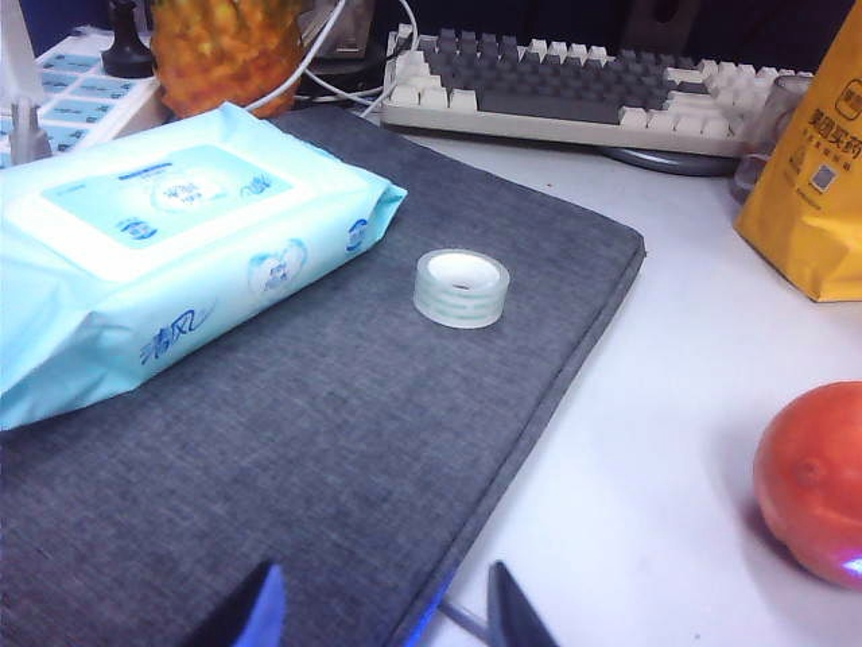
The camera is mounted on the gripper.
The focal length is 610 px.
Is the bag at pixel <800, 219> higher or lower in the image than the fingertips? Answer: Higher.
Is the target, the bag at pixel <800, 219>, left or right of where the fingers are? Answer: Right.
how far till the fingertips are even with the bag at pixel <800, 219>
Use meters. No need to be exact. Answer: 0.31 meters.
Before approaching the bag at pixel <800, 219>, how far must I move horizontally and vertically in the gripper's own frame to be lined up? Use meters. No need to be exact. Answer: 0.24 meters right and 0.05 meters down.
